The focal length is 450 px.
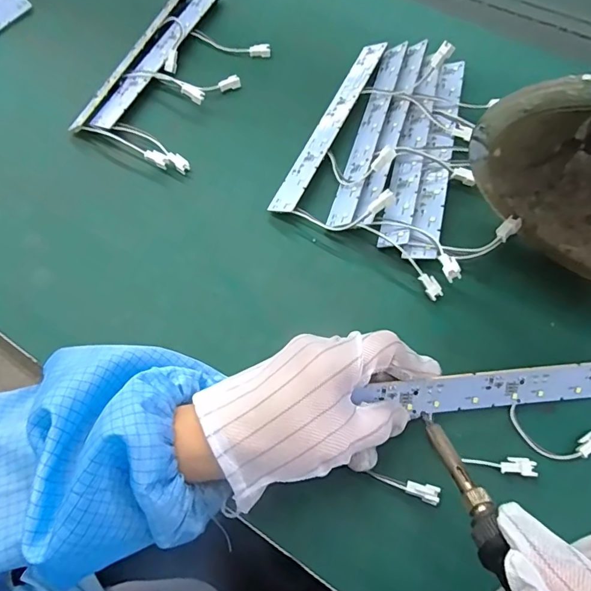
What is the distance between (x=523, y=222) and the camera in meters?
0.310

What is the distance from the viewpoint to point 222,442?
8.78 inches

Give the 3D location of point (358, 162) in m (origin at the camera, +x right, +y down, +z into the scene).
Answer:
(0.050, -0.105, 0.353)

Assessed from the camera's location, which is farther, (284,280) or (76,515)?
(284,280)

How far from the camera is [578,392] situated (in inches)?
10.79

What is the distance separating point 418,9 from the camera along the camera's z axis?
0.438 meters

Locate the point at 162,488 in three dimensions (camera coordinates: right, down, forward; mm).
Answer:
(-63, 91, 210)

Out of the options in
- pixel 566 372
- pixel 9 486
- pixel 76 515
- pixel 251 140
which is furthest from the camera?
pixel 251 140

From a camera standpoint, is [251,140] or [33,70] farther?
[33,70]

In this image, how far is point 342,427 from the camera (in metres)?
0.227

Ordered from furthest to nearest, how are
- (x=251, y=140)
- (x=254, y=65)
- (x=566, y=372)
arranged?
(x=254, y=65) → (x=251, y=140) → (x=566, y=372)

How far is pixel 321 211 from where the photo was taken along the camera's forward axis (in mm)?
345

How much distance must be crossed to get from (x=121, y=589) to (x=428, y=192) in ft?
1.449

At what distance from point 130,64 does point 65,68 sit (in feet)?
0.270

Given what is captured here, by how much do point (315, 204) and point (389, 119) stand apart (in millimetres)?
96

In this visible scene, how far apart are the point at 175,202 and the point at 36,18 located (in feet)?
0.937

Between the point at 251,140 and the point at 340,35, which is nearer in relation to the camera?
the point at 251,140

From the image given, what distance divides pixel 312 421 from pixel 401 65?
322 mm

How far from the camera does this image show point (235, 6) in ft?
1.452

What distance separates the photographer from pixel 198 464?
0.236 metres

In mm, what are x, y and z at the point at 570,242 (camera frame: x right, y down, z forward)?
(189, -36, 306)

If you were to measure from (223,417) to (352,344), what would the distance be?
7.7 centimetres

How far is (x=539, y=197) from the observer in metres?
0.300
